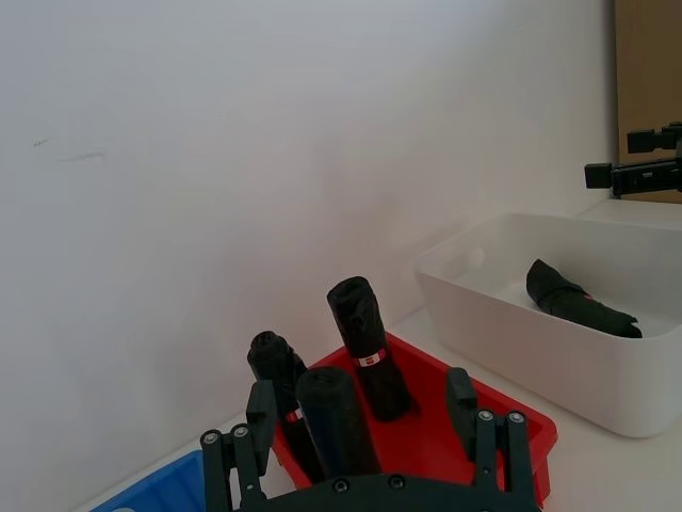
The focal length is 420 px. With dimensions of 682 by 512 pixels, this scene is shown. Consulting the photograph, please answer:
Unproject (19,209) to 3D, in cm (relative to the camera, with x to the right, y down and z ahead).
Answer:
(-30.4, -3.8, 39.1)

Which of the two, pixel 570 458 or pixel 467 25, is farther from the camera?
pixel 467 25

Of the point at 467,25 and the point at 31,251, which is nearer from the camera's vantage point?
the point at 31,251

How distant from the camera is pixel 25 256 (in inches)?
15.71

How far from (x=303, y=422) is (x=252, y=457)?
0.239 meters

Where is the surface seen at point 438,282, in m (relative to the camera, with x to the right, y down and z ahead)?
(0.108, 0.036, 0.479)

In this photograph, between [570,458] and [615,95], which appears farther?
[615,95]

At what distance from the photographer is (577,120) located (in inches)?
29.79

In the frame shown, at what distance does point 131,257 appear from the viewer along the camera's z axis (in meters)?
0.445

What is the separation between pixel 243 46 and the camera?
0.465 metres

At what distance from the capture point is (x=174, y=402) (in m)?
0.493

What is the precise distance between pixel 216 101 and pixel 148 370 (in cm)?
31.1

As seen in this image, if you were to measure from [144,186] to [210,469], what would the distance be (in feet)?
1.203

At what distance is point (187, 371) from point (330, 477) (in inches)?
10.48

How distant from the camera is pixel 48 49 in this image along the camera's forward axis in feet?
1.258

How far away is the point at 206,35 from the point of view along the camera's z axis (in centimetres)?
44.5

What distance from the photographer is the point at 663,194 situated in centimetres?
74.9

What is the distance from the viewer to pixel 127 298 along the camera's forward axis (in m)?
0.450

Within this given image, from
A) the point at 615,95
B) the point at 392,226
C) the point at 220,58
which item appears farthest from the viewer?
the point at 615,95

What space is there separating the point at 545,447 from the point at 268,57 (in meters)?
0.467

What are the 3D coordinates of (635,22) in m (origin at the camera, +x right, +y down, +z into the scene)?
(0.482, -0.374, 0.686)

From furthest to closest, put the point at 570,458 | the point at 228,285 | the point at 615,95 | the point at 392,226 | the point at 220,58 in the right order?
the point at 615,95, the point at 392,226, the point at 228,285, the point at 220,58, the point at 570,458

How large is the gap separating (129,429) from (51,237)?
0.230m
